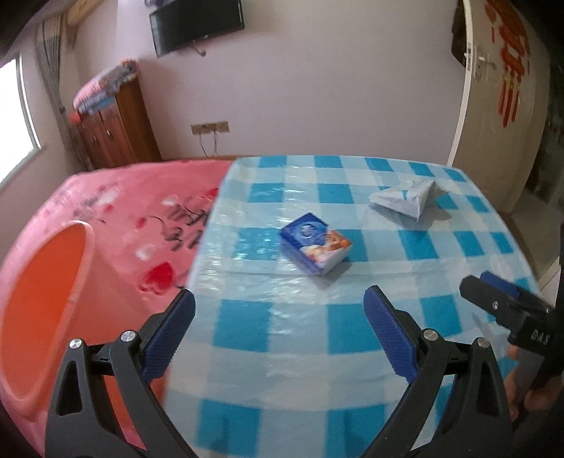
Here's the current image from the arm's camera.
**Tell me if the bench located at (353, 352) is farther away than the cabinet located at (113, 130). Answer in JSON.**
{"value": false}

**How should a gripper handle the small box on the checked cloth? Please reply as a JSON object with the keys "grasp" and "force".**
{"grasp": "close the fingers on two opposite sides of the box", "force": "gentle, to avoid crushing it"}

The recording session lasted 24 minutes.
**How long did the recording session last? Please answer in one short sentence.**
The recording session lasted 24 minutes.

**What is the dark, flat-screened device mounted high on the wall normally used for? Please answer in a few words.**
Watching programmes and videos.

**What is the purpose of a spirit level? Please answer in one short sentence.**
A spirit level shows whether a surface is horizontal or vertical.

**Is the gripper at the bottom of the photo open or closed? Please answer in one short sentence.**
The gripper is open.

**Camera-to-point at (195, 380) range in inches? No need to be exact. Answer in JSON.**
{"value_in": 6}

